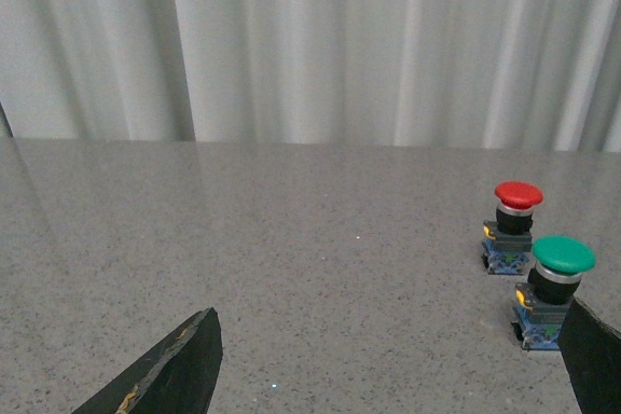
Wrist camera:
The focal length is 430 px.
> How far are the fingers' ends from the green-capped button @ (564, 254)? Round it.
approximately 8 inches
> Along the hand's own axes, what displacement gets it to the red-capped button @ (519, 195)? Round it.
right: 5 inches; down: 3 inches; forward: 9 inches
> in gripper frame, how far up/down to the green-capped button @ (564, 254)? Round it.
down: 3 inches
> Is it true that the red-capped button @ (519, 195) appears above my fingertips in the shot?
yes
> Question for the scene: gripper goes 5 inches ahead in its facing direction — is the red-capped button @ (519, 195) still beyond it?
yes
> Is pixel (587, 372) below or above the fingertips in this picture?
below
